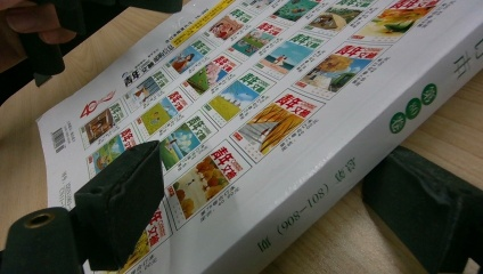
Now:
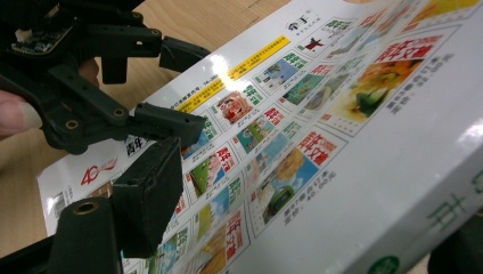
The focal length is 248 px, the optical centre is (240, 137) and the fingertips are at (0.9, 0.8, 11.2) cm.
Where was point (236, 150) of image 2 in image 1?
[234, 55]
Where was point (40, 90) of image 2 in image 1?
out of view
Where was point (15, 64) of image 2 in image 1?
out of view
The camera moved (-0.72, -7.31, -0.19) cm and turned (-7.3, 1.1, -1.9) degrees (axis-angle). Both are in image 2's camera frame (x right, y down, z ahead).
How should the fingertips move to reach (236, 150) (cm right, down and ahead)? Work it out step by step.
Match in image 1: (234, 55)
Lens distortion: small
Without the rotation = (234, 55) rotated by (7.3, -1.1, 1.9) degrees = (232, 18)
Disparity in y = 18 − 150 = -132 px
Pixels from centre = 18 − 137 = -119 px
Depth = (focal length × move down − pixels from centre × move ahead) ÷ disparity = (248 × (-7.31) − (-119) × (-0.19)) ÷ (-132) = (-1812.88 − 22.61) ÷ (-132) = -1835.49 ÷ (-132) = 13.9 cm
Right of the camera = (x − centre x) × depth ÷ focal length = (236 − 240) × 13.9 ÷ 248 = -0.2 cm
Down from the camera = (y − centre y) × depth ÷ focal length = (150 − 137) × 13.9 ÷ 248 = 0.7 cm
Offset = (right, down, depth) − fingertips = (-0.2, 0.7, 13.9) − (0.9, 0.8, 11.2) = (-1.1, -0.1, 2.7) cm
Between the fingers? no
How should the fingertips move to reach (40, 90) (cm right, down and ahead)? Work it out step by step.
Match in image 1: out of view, so can't triangulate
Depth ≈ 12.3 cm
Right of the camera = (x − centre x) × depth ÷ focal length = (40 − 240) × 12.3 ÷ 248 = -9.9 cm
Down from the camera = (y − centre y) × depth ÷ focal length = (90 − 137) × 12.3 ÷ 248 = -2.3 cm
Offset = (right, down, depth) − fingertips = (-9.9, -2.3, 12.3) − (0.9, 0.8, 11.2) = (-10.8, -3.1, 1.1) cm
Between the fingers? no
